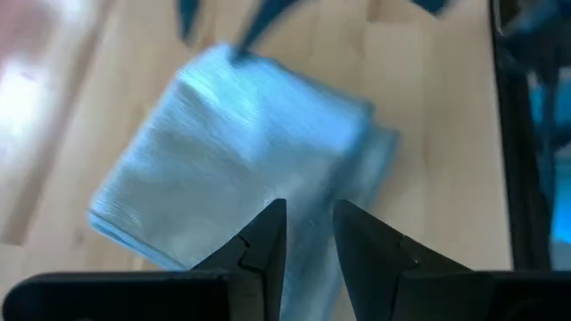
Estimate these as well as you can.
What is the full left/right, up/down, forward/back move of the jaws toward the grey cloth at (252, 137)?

3.4 cm to the left, 0.5 cm up and 9.1 cm forward

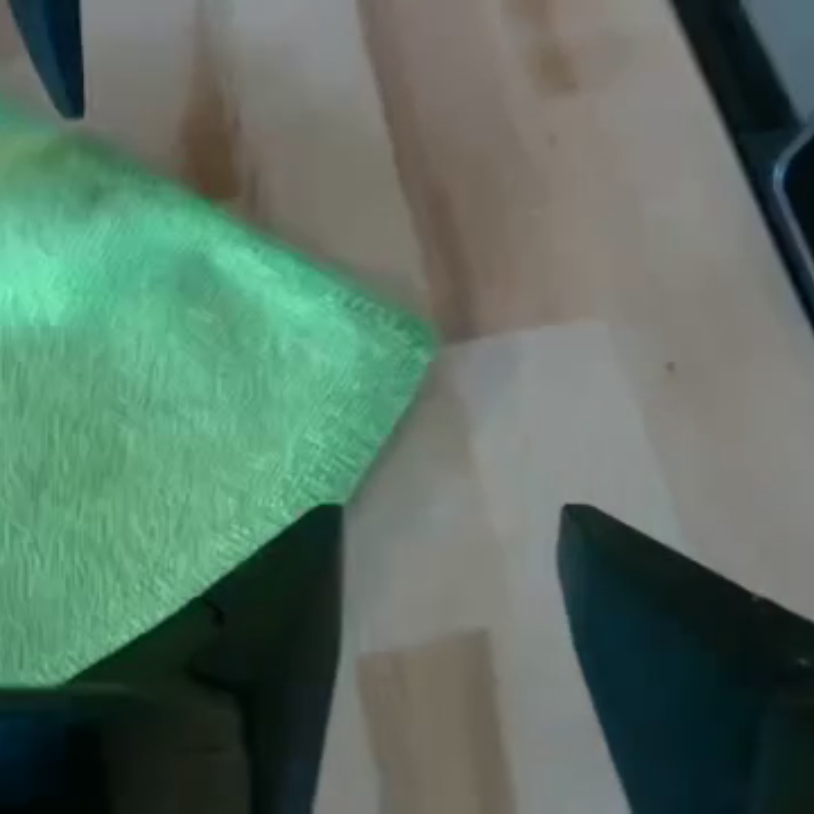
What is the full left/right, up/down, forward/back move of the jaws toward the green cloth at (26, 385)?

9.9 cm to the left, 0.2 cm up and 6.9 cm forward

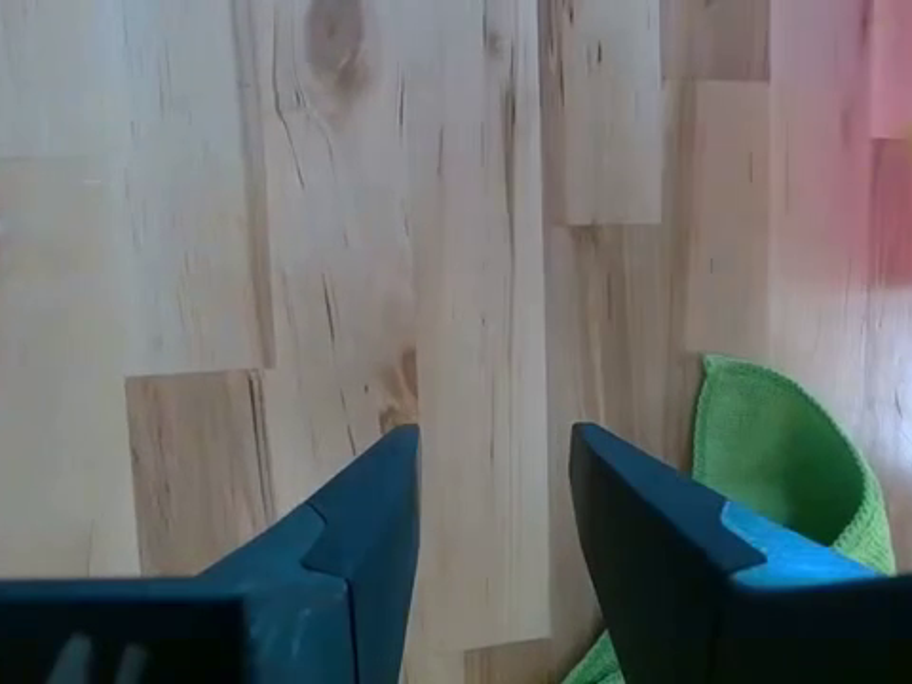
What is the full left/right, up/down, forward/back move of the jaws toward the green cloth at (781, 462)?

11.3 cm to the right, 6.3 cm down and 9.7 cm forward

